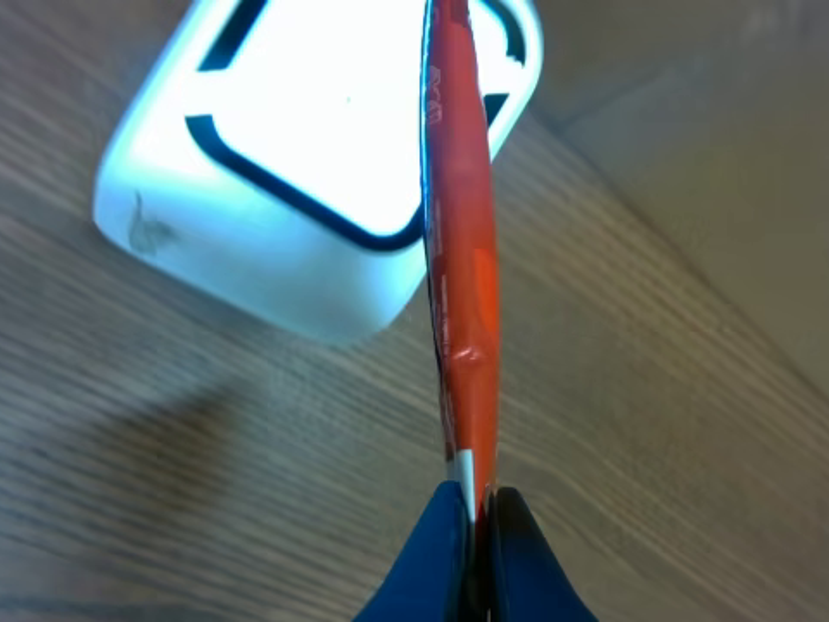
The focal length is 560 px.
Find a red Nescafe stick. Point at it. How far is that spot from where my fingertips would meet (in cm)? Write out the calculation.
Where the fingertips would meet: at (482, 514), depth ≈ 9.5 cm
Red Nescafe stick: at (460, 234), depth ≈ 8.9 cm
Ahead = object depth − fingertip depth = 8.9 − 9.5 = -0.6 cm
Right of the fingertips ≈ -0.4 cm
Down from the fingertips ≈ -4.7 cm
Total distance = √(ahead² + right² + down²) = √((-0.6)² + (-0.4)² + (-4.7)²) = 4.8 cm
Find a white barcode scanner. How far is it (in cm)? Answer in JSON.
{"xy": [256, 196], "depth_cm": 14.9}
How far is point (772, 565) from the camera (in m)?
0.35
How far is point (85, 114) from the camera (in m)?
0.18
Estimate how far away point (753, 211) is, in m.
0.28
